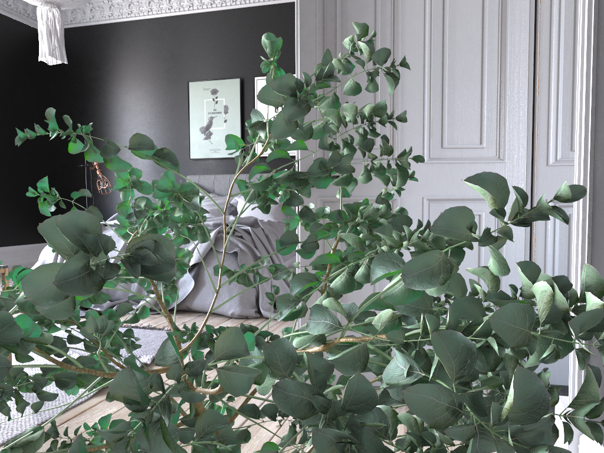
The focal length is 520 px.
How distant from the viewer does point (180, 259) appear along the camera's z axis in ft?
3.13

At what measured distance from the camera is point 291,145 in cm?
65

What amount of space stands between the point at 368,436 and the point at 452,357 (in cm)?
9

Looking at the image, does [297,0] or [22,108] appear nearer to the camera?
[297,0]

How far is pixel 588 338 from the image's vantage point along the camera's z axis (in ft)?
0.94

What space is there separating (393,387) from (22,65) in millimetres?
8464

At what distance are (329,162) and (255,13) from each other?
6990 millimetres

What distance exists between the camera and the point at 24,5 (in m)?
7.35

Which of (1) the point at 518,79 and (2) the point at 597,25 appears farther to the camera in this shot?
(1) the point at 518,79

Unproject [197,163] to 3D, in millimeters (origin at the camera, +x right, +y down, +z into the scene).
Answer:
(-1467, -1027, 7327)

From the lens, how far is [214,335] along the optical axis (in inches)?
138

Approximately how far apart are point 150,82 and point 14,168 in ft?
7.30

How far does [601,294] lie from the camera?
1.27 feet

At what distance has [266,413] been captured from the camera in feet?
2.31

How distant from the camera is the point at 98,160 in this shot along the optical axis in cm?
67

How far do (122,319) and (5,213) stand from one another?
4.21 m

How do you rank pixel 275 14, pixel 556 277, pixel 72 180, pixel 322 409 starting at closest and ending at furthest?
1. pixel 322 409
2. pixel 556 277
3. pixel 275 14
4. pixel 72 180

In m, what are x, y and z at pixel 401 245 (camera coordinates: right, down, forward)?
(0.10, 0.01, 0.50)

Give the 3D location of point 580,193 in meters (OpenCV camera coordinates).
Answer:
(0.16, -0.03, 0.31)

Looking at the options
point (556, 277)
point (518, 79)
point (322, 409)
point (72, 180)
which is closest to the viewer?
point (322, 409)

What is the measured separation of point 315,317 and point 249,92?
697cm

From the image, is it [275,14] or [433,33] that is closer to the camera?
[433,33]

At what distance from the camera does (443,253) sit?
0.36 metres
